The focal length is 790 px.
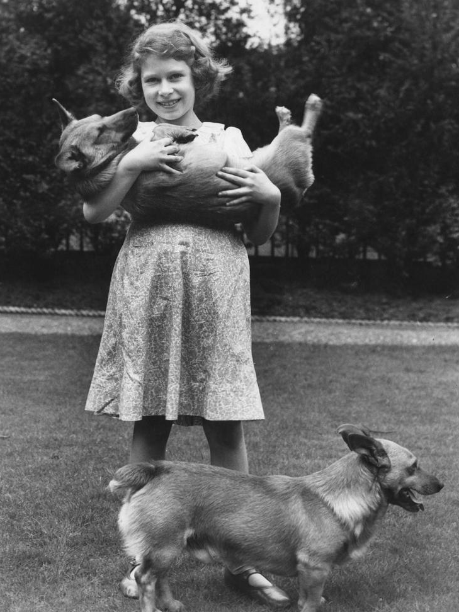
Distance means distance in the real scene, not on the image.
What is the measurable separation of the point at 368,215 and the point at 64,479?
897 centimetres

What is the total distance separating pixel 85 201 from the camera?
10.6ft

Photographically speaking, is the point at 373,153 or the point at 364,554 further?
the point at 373,153

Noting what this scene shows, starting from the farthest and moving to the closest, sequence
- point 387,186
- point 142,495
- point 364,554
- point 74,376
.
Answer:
point 387,186 → point 74,376 → point 364,554 → point 142,495

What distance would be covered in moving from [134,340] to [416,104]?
10525mm

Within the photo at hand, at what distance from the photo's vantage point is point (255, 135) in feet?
41.8

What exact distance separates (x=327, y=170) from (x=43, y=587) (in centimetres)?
1078

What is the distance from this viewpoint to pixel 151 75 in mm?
3255

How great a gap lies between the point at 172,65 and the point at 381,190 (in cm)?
1005

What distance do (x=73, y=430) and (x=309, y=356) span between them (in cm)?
392

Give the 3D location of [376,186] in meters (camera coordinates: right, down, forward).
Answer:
(2.38, -1.94, 12.76)

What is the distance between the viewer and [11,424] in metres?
6.05

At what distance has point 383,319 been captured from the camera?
40.9 feet

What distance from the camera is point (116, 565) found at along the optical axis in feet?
11.6

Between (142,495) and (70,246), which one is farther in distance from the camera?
(70,246)

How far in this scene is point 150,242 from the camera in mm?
3201

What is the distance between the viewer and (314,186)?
13.0 meters

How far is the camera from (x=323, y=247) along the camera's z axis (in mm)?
13683

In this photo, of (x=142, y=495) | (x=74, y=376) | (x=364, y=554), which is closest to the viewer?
(x=142, y=495)

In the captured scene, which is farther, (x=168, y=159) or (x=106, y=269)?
(x=106, y=269)

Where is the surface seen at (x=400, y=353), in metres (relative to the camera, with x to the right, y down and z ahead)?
(2.08, 0.58, 9.57)

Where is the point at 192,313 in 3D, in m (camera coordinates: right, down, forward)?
(-0.15, 0.03, 3.22)

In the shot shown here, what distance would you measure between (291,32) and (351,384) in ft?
25.8
